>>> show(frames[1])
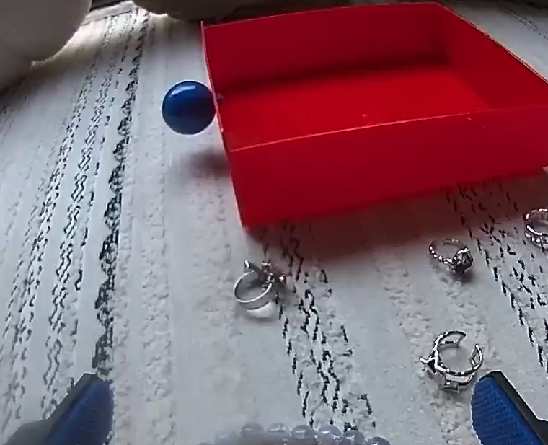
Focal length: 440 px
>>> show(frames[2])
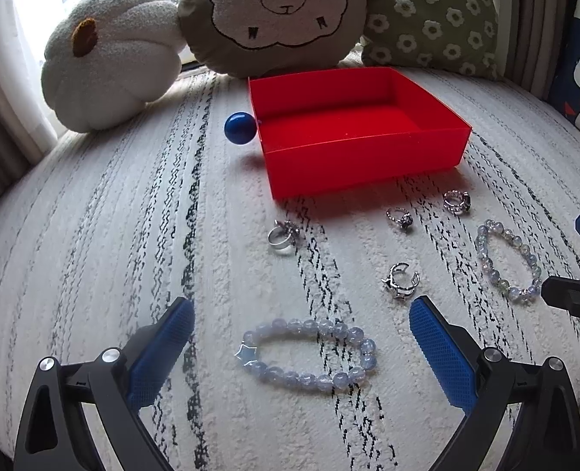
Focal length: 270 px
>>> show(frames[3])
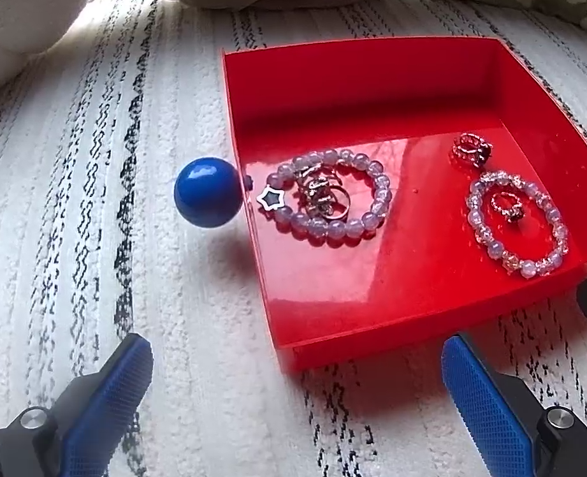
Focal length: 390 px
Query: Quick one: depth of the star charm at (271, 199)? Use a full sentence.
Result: Along the camera's viewing axis, the star charm at (271, 199) is 21.7 centimeters out.
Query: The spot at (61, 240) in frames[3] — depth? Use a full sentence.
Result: The spot at (61, 240) in frames[3] appears at a camera distance of 21.3 centimeters.
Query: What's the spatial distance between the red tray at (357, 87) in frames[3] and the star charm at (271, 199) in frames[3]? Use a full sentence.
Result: The straight-line distance between the red tray at (357, 87) in frames[3] and the star charm at (271, 199) in frames[3] is 10.1 centimeters.
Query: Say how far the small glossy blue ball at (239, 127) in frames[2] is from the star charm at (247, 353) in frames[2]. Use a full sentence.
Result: The actual distance between the small glossy blue ball at (239, 127) in frames[2] and the star charm at (247, 353) in frames[2] is close to 20.0 centimeters.
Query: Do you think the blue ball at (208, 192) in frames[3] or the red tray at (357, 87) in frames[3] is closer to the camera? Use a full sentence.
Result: Between the blue ball at (208, 192) in frames[3] and the red tray at (357, 87) in frames[3], the one that comes first in depth is the blue ball.
